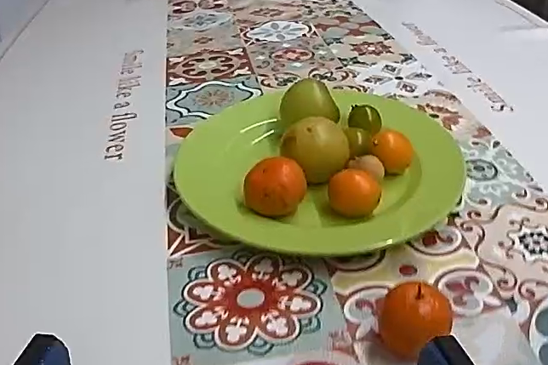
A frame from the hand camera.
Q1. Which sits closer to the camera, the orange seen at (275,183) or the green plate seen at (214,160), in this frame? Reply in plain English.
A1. Closer: the orange

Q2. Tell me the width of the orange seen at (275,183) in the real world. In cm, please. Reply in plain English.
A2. Somewhere near 4.1cm.

